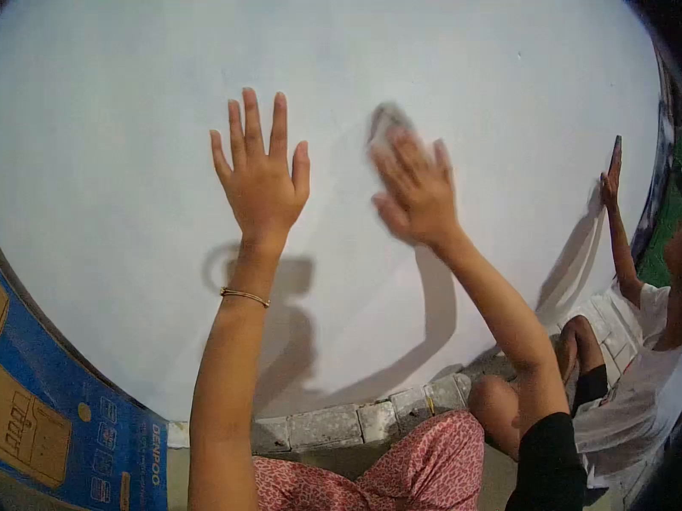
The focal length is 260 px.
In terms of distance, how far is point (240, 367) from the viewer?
22.8cm

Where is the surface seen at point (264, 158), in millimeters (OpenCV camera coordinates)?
(-76, -99, 246)

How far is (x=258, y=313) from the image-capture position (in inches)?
10.41

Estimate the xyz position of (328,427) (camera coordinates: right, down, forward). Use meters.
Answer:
(-0.025, 0.500, 0.642)

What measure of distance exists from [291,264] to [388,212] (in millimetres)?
149

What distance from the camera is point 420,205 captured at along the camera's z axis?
30.4 cm

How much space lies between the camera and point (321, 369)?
1.776 ft

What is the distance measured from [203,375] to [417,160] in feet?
1.10

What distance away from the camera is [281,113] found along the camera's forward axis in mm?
233

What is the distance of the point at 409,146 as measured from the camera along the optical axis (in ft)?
0.92

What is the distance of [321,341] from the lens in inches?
18.94

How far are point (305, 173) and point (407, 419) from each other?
0.71 meters

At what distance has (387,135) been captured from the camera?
273mm

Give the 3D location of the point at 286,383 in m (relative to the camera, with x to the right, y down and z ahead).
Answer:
(-0.121, 0.297, 0.544)

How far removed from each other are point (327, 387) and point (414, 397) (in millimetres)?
292

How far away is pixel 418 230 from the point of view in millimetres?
322
